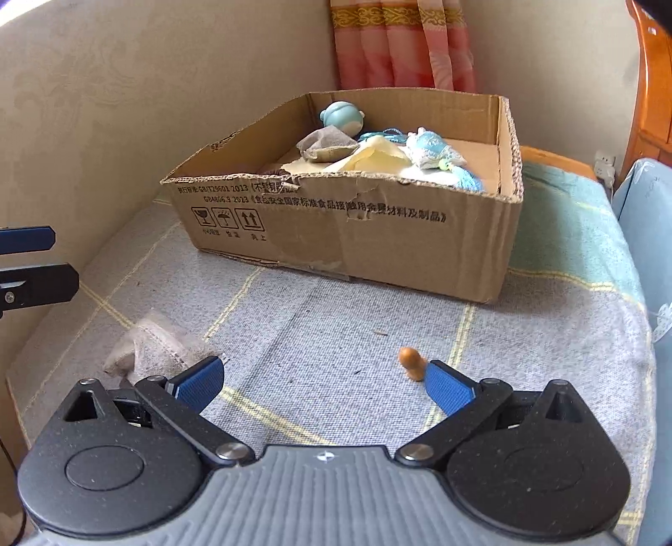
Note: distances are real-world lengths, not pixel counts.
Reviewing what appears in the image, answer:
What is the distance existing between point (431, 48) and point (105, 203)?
751 millimetres

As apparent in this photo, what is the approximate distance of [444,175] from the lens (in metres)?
0.232

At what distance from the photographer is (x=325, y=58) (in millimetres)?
638

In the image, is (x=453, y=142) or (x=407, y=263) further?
(x=453, y=142)

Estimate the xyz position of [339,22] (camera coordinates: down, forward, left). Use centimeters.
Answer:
(-67.0, 57.6, -3.3)

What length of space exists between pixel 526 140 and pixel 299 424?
3.938 ft

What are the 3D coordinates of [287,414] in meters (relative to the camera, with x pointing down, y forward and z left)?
(0.068, 0.159, 0.021)

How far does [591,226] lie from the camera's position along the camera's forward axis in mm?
204

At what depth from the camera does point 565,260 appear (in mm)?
185

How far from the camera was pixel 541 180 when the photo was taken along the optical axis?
0.841 feet

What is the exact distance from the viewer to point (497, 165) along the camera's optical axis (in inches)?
10.39

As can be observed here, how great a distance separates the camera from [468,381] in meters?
0.095

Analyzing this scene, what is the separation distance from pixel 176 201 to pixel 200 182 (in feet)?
0.152

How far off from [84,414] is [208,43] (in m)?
0.549

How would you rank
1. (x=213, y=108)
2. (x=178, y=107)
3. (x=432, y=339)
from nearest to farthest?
(x=432, y=339) → (x=178, y=107) → (x=213, y=108)

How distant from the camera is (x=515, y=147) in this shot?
0.510 ft

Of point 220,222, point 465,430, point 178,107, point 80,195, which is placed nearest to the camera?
point 465,430

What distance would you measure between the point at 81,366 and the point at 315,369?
213mm

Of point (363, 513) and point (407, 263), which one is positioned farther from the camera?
point (407, 263)

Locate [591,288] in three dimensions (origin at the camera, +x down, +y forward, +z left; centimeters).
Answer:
(0.0, 16.3, -18.9)

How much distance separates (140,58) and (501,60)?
1047 mm

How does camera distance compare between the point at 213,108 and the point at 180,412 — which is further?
the point at 213,108

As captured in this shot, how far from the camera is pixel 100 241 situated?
1.124 feet
